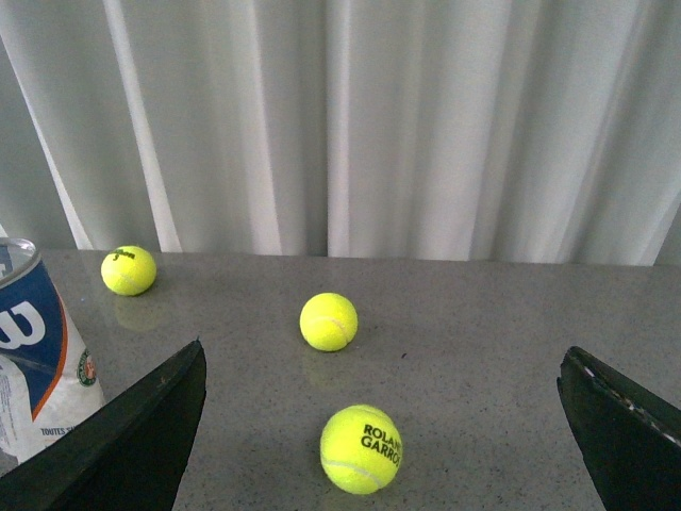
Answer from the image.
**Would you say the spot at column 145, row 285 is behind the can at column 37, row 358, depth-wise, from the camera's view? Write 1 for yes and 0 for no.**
1

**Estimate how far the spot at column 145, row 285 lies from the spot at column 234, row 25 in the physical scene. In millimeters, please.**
365 millimeters

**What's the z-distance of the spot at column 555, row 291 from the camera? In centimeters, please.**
62.2 centimeters

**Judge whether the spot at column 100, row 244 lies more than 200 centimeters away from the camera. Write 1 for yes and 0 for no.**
0

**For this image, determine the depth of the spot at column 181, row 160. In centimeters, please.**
63.0 centimeters

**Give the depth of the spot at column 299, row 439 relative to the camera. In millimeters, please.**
399 millimeters

